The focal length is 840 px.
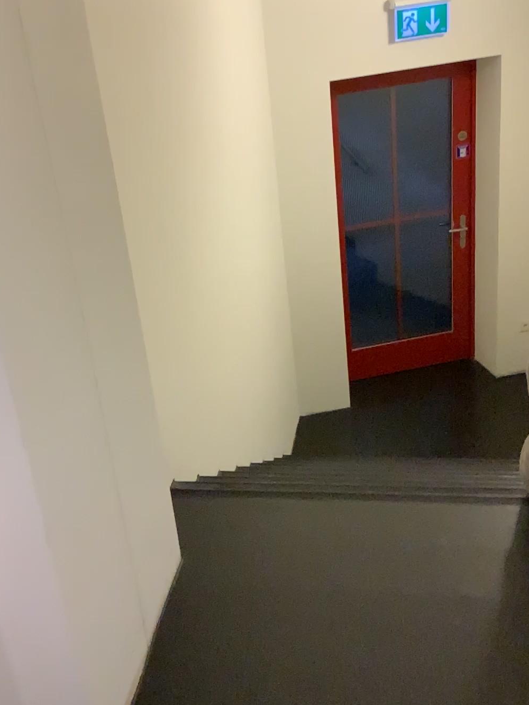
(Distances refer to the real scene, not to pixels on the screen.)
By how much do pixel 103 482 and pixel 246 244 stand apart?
98.9 inches

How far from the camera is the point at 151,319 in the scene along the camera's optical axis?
2.44 meters

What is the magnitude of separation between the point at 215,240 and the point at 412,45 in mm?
2128

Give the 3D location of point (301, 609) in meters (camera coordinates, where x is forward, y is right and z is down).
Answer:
(1.89, 0.08, 0.56)

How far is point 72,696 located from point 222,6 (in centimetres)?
288

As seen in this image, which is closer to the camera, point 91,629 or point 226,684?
point 91,629

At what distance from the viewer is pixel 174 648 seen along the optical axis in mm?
1802

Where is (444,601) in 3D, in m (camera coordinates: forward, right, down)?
(1.87, 0.39, 0.54)

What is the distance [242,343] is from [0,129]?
8.81ft

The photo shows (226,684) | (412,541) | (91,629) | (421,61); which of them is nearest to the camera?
(91,629)

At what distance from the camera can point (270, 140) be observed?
457cm

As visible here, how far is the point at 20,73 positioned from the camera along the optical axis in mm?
1249

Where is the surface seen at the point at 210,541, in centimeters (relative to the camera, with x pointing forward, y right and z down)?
(212, -13, 47)

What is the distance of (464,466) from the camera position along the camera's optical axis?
229 centimetres

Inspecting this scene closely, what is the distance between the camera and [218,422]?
3.17 metres

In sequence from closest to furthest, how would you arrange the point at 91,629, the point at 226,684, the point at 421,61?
1. the point at 91,629
2. the point at 226,684
3. the point at 421,61

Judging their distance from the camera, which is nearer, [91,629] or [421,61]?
[91,629]

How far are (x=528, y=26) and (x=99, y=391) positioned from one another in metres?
4.00

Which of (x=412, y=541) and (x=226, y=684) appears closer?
(x=226, y=684)

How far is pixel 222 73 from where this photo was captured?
11.3 ft

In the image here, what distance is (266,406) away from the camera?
4206 millimetres

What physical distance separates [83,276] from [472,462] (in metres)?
1.34

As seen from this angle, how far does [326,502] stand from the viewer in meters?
2.24
